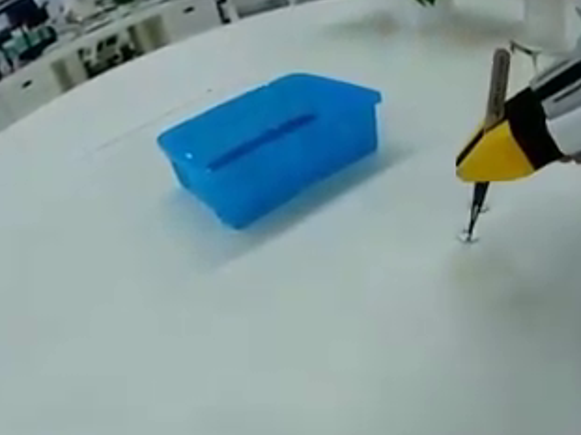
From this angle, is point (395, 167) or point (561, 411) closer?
point (561, 411)

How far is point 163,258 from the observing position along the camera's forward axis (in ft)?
0.94

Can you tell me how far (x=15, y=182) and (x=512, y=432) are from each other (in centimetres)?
65.8

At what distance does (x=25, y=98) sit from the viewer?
204.5 cm

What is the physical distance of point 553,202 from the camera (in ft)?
0.84

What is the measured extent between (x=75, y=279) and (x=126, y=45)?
14.823 ft

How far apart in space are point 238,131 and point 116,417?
0.910 ft

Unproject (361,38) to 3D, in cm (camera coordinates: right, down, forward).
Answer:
(13.2, -33.1, 66.3)

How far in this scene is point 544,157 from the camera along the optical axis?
0.560 feet

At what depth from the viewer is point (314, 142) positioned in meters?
0.30

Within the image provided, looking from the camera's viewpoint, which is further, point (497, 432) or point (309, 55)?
point (309, 55)

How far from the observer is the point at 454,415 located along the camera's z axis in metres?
0.16

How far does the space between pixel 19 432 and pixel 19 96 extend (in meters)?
2.59

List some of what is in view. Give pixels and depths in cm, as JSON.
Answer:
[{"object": "tweezers", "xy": [497, 84], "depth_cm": 18.5}]

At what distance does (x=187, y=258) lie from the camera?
28.0 centimetres

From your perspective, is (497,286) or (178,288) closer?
(497,286)

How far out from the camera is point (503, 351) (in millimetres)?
178

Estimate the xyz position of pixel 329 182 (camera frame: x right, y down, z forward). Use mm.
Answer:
(32, -29, 320)
